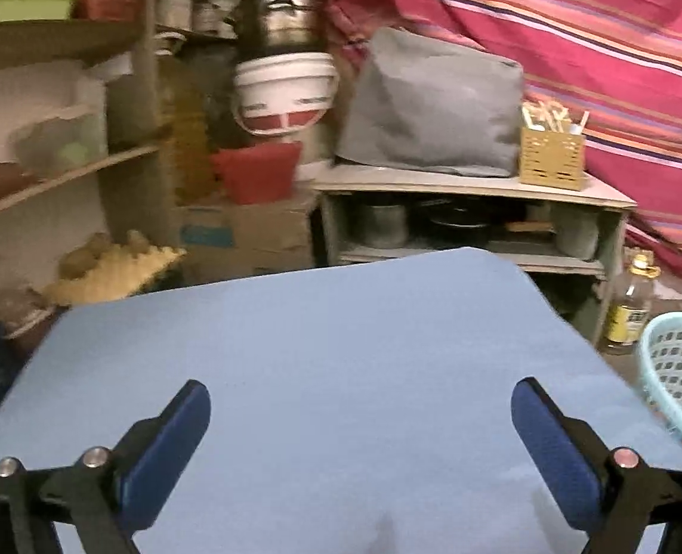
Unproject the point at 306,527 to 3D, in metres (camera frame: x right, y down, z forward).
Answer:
(-0.026, 0.176, 0.214)

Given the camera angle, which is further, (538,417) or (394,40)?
(394,40)

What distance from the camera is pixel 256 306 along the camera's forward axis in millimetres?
484

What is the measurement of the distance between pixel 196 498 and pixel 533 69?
1237 mm

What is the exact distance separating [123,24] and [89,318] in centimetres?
62.4

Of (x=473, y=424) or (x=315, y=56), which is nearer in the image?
(x=473, y=424)

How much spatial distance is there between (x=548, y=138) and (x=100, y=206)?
1172 mm

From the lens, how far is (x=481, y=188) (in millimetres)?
744

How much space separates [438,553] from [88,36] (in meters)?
0.99

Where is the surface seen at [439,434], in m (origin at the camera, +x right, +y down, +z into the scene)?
(0.081, 0.132, 0.280)

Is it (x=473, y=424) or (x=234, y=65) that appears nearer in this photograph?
(x=473, y=424)

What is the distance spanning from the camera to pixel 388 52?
807 millimetres

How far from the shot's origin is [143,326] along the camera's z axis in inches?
17.99

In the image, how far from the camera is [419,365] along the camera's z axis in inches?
14.13

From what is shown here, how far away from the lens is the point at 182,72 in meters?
0.85

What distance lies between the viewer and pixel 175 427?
8.6 centimetres

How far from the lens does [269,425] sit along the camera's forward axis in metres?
0.31

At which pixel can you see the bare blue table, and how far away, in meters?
(298, 359), 0.385 meters
